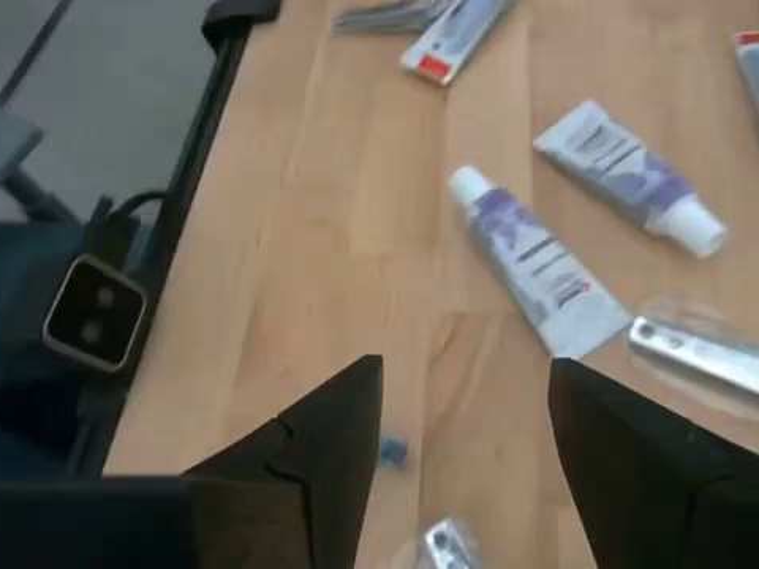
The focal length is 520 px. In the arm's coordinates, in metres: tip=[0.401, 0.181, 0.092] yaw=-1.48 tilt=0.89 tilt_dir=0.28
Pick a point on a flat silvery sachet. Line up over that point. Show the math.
Flat silvery sachet: pixel (753, 375)
Spot straight below the gripper: (516, 464)
Error right in the picture ≈ 0.088 m
Error up in the picture ≈ 0.026 m
Picture right, in the arm's axes = (cos(yaw), sin(yaw)) = (cos(-1.48), sin(-1.48)) = (0.091, -0.996)
Picture up, in the arm's axes = (-sin(yaw), cos(yaw)) = (0.996, 0.091)
Move = error right × picture right + error up × picture up = 0.088 × (0.091, -0.996) + 0.026 × (0.996, 0.091) = (0.034, -0.085) m
Goal = tip + move = (0.401, 0.181) + (0.034, -0.085) = (0.435, 0.096) m
Length of the move = √(0.034² + (-0.085)²) = 0.092 m
Lined up before the move (within 0.02 m)? 0.092 ≥ 0.02, so no
